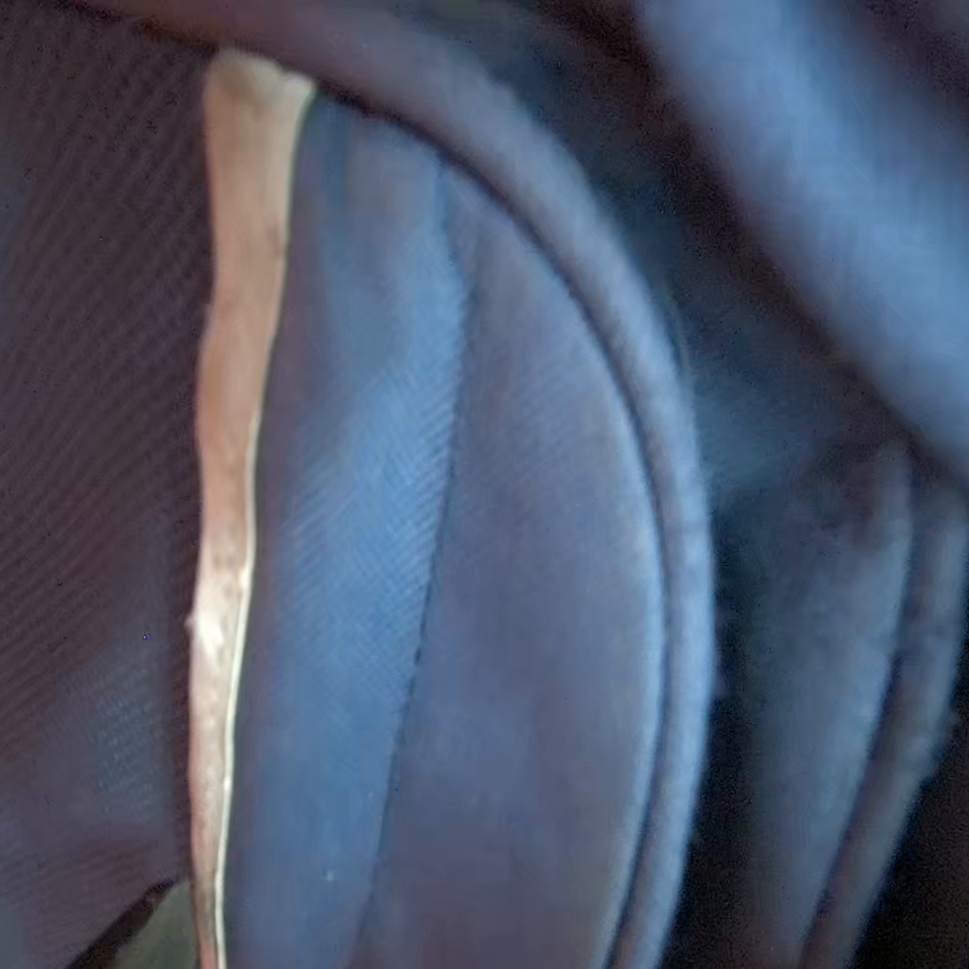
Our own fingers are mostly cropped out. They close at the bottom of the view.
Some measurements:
With depth held fixed, what translation aligns the gripper with the bag located at (x=418, y=330)? Answer in a sentence. -> Slide 0.3 centimetres left and 7.8 centimetres up.
